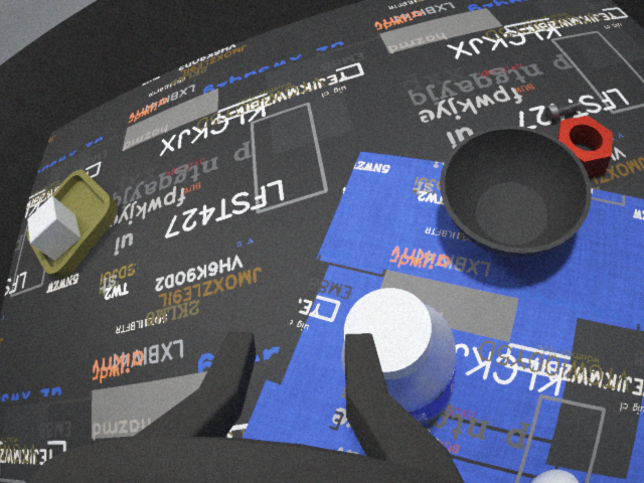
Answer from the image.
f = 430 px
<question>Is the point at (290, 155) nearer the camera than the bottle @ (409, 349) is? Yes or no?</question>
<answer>no</answer>
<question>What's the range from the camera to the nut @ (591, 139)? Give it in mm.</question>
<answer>Roughly 261 millimetres from the viewpoint.</answer>
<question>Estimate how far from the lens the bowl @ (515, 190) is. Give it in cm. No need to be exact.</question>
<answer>Looks like 26 centimetres.</answer>
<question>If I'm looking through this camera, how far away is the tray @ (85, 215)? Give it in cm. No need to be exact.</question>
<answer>I'd say 38 centimetres.</answer>
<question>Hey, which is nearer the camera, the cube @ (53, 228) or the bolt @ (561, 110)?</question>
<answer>It looks like the bolt is nearer.</answer>
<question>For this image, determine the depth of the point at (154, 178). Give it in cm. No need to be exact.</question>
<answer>Approximately 38 centimetres.</answer>
